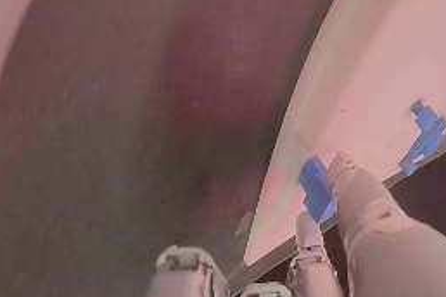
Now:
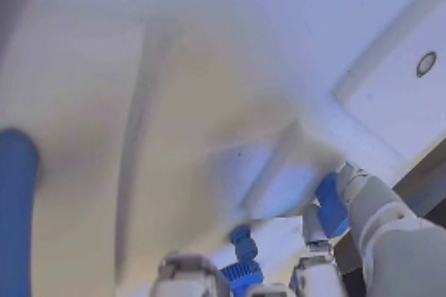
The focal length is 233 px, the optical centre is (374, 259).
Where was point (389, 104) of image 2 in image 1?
out of view
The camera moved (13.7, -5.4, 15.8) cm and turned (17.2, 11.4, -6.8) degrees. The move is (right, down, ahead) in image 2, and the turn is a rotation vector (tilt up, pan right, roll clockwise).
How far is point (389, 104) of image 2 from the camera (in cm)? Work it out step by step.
In image 1: out of view, so can't triangulate
Depth by eye ≈ 11.1 cm
